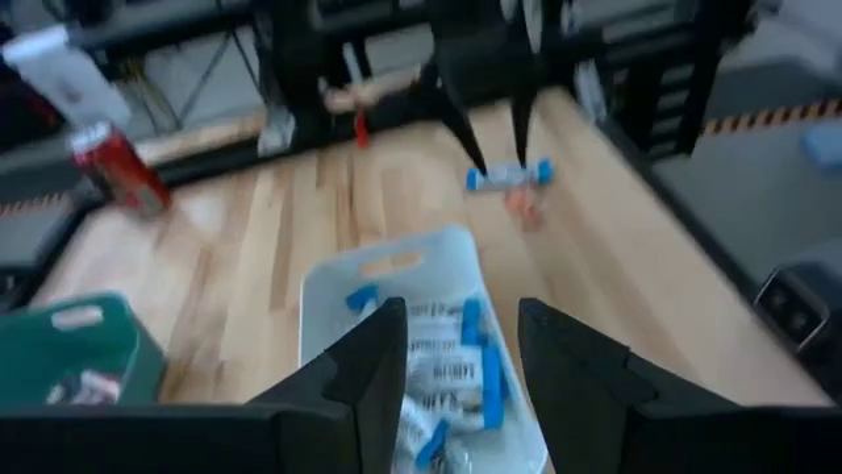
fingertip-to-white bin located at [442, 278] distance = 26 cm
